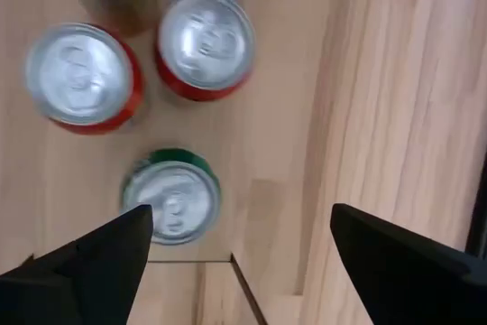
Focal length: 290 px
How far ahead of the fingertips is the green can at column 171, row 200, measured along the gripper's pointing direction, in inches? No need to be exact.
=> 2 in
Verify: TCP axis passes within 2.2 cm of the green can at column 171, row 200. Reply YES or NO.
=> NO
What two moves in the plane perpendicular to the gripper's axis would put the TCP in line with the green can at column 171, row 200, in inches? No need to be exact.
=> left by 1 in, down by 1 in
